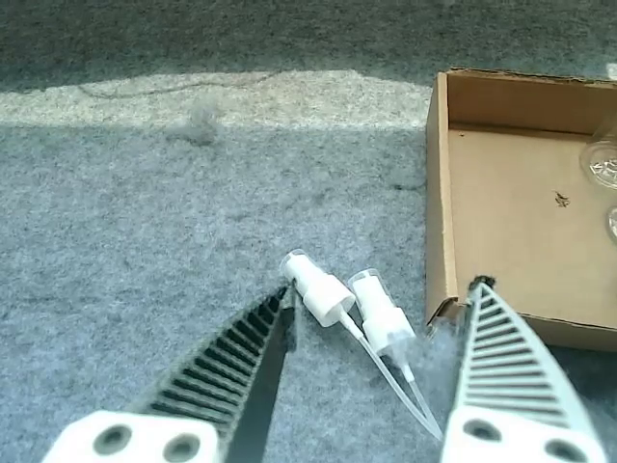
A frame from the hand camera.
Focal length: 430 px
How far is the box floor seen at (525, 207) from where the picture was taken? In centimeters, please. 26.5 centimeters
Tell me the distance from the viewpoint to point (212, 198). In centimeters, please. 27.6 centimeters
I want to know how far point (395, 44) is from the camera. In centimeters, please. 34.5 centimeters
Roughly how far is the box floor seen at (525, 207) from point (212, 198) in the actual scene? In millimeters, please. 193 millimeters
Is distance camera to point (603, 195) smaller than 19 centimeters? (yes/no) no
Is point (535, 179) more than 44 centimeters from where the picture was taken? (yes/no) no
